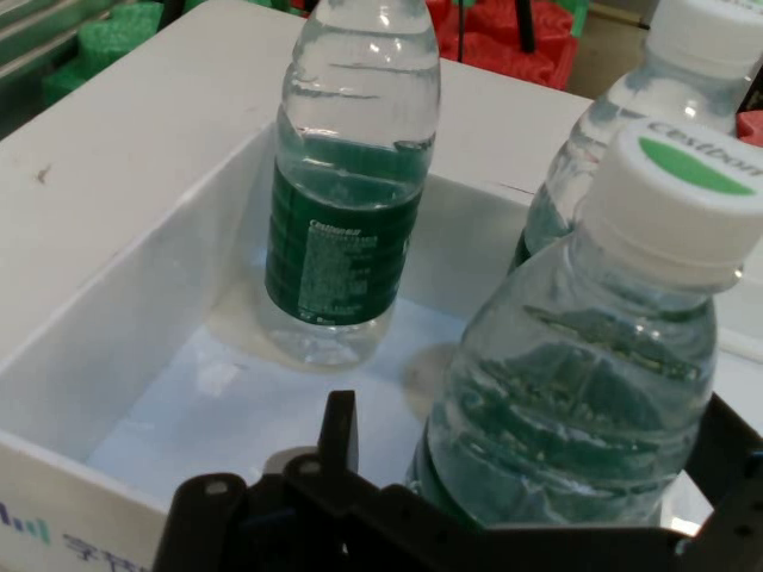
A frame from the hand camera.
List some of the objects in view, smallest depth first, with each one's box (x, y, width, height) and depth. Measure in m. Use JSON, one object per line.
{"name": "white box", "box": [0, 1, 587, 571], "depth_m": 0.287}
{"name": "green plastic object", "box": [77, 2, 85, 75], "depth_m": 0.645}
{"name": "green plastic object", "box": [42, 60, 45, 47], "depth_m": 0.659}
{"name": "red plastic object", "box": [428, 0, 149, 89], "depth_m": 0.776}

